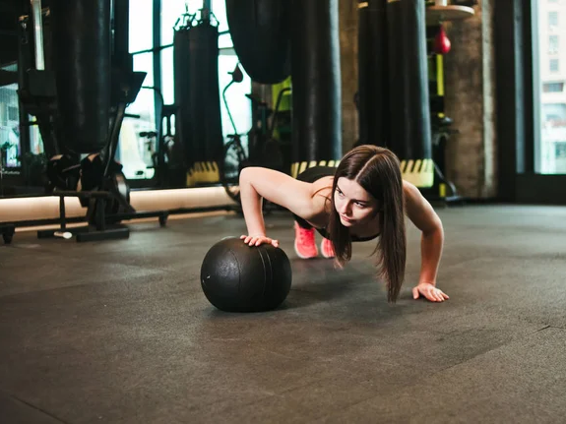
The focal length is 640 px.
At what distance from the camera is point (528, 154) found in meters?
6.86

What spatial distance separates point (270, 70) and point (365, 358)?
304 centimetres

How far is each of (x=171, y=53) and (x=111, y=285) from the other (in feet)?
12.5

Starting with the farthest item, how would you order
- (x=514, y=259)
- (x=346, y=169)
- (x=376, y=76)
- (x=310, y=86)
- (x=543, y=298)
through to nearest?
1. (x=376, y=76)
2. (x=310, y=86)
3. (x=514, y=259)
4. (x=543, y=298)
5. (x=346, y=169)

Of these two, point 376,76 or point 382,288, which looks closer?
point 382,288

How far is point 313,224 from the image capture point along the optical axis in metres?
2.13

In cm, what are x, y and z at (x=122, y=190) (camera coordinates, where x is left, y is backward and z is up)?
(118, -469, 16)

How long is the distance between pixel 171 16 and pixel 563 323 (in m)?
5.09

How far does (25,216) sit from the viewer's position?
4.85 m

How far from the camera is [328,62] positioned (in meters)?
3.60

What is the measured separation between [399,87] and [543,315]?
10.7 feet

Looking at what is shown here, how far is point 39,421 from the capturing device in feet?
3.56

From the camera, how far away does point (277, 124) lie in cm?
673

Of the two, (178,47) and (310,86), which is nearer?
(310,86)

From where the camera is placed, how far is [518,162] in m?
6.79

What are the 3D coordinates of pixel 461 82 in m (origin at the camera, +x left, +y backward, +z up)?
(-1.90, -6.79, 1.38)

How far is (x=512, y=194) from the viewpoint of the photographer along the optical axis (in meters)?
6.89

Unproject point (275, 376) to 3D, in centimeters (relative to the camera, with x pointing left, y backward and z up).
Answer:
(2, -131, -34)

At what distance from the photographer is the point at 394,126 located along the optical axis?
4.91 m

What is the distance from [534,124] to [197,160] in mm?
3657

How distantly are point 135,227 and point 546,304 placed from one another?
352 centimetres

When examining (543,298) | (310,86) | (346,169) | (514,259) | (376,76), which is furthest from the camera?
(376,76)

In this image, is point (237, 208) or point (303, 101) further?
point (237, 208)
